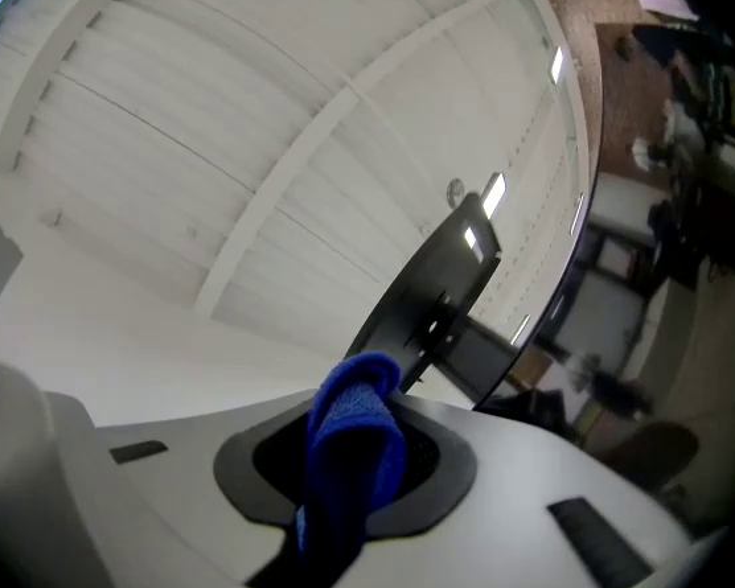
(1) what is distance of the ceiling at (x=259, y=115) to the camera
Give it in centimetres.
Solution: Approximately 70.5 centimetres.
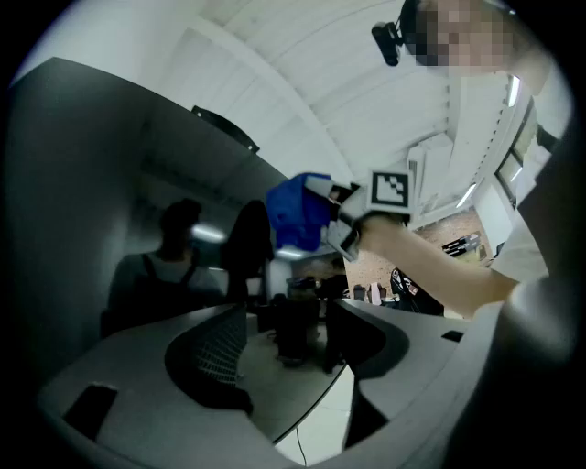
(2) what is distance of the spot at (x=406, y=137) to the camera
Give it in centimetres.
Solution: Approximately 131.8 centimetres.
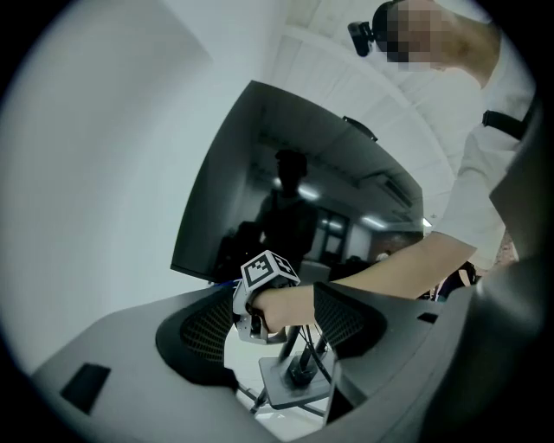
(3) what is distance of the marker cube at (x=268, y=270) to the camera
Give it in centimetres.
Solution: Approximately 20.9 centimetres.
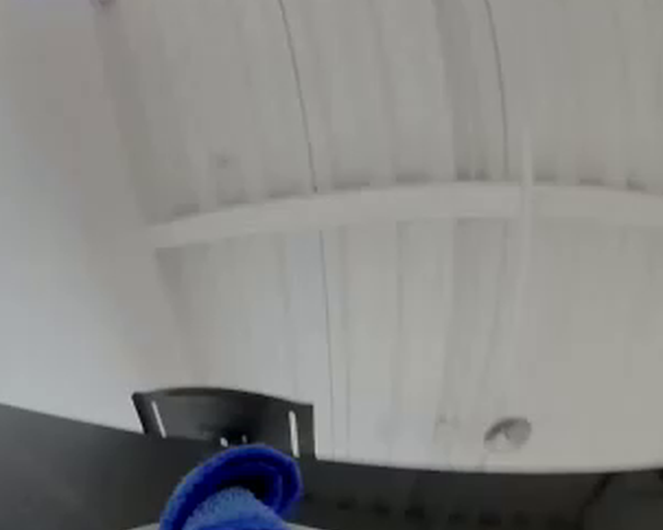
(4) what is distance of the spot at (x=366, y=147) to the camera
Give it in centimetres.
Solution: Approximately 130.6 centimetres.
